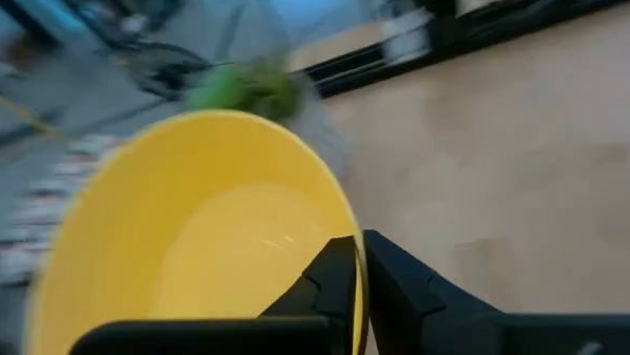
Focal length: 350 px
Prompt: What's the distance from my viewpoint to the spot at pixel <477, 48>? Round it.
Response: I'd say 47 centimeters.

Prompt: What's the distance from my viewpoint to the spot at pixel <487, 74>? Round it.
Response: I'd say 44 centimeters.

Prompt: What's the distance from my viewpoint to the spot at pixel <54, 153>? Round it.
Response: I'd say 287 centimeters.

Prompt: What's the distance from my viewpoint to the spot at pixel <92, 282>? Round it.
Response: I'd say 15 centimeters.

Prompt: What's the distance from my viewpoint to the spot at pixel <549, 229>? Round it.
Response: I'd say 30 centimeters.

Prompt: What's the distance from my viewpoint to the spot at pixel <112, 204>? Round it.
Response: I'd say 16 centimeters.

